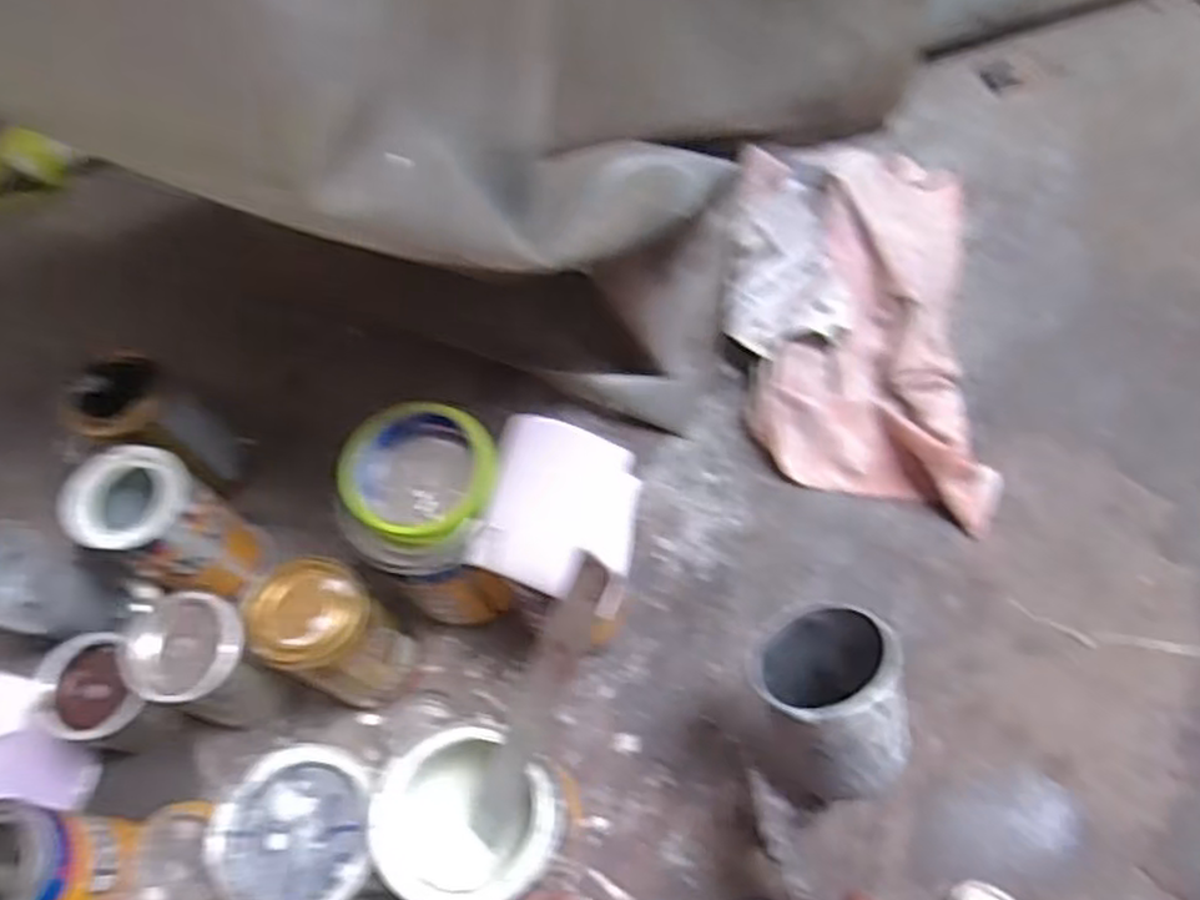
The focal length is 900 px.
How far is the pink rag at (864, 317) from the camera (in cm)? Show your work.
Edges: (830, 147), (879, 498)
Physical size ≈ 29.1 cm
Size in the image = √((879 − 830)² + (498 − 147)²) = 354 px
Distance = focal length × physical size / size in the image = 900 × 29.1 / 354 = 74.0 cm
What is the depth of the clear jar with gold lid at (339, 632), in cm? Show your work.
Edges: (245, 594), (413, 674)
Physical size ≈ 12.7 cm
Size in the image = √((413 − 245)² + (674 − 594)²) = 186 px
Distance = focal length × physical size / size in the image = 900 × 12.7 / 186 = 61.5 cm
